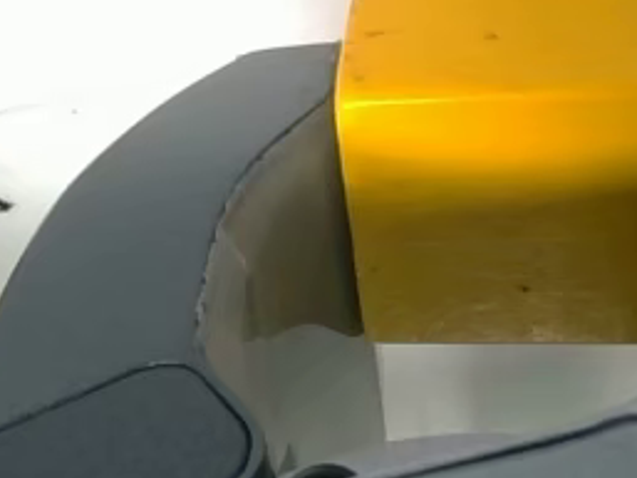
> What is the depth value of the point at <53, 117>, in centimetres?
26.1 centimetres
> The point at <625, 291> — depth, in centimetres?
10.9 centimetres
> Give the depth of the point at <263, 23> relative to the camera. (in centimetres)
23.5 centimetres
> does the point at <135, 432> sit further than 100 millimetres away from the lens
no
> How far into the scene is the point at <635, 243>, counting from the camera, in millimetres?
104 millimetres
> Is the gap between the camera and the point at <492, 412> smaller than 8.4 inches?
no
